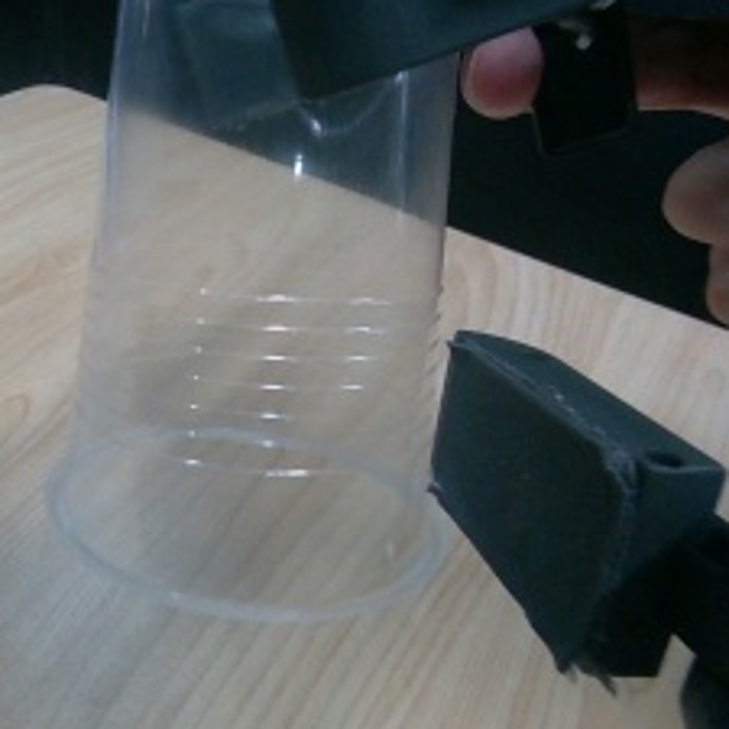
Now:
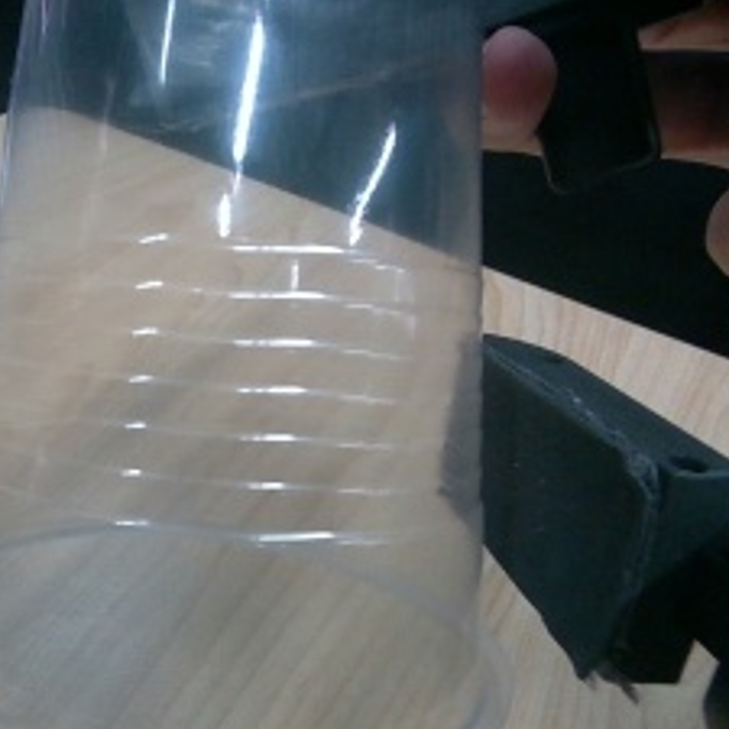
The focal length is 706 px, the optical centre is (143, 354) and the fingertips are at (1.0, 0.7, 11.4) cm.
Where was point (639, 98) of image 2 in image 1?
[622, 76]
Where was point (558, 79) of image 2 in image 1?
[545, 71]
